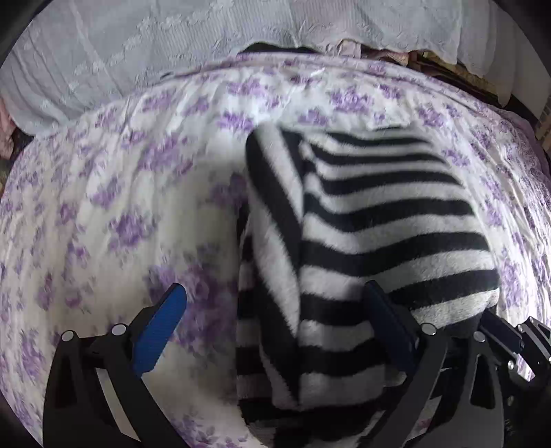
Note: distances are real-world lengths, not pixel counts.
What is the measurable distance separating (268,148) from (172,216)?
0.09 m

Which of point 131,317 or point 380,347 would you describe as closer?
point 380,347

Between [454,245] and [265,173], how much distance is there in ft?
0.39

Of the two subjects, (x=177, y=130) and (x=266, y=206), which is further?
(x=177, y=130)

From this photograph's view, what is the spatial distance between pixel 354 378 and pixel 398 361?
0.02 m

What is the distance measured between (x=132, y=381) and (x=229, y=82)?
0.36 metres

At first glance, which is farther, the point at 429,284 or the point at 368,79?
the point at 368,79

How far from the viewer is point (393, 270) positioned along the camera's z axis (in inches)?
3.95

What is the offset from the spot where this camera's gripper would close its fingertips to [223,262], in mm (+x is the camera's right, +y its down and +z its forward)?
(-33, -12, 6)

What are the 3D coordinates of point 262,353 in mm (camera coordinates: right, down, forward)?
(-5, 56, 82)

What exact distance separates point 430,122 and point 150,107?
0.47 meters

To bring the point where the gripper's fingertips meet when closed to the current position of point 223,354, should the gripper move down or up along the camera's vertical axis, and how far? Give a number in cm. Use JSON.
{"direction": "down", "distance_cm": 3.9}

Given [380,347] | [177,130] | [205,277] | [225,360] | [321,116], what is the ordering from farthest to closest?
[321,116] → [177,130] → [205,277] → [225,360] → [380,347]

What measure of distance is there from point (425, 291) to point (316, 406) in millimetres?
76

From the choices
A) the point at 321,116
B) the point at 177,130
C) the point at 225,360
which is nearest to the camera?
the point at 225,360

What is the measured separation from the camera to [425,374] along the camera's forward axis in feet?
0.14

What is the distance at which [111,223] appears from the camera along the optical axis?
16.0 cm

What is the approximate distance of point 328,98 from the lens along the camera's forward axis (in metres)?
0.27

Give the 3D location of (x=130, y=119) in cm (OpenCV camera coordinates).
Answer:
(-23.8, -17.8, 26.1)

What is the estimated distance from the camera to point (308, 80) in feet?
0.92

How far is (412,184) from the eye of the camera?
0.12 meters

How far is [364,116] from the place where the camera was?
26.0cm

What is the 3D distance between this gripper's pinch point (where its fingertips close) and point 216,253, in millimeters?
43

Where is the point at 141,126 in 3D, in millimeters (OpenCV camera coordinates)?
(-194, -147, 244)

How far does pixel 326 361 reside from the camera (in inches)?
2.95

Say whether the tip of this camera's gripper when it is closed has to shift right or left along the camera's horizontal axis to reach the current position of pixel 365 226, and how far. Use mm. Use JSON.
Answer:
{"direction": "right", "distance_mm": 55}

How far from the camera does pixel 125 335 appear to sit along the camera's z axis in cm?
6.0
